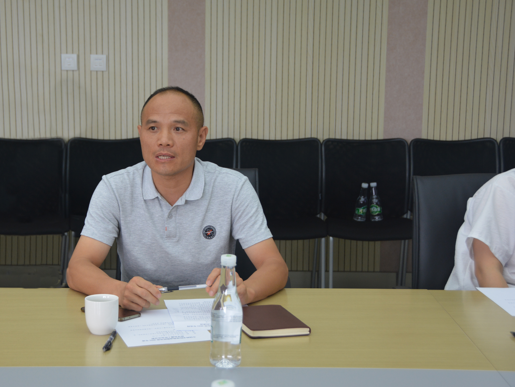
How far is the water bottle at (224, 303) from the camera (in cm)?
229.5
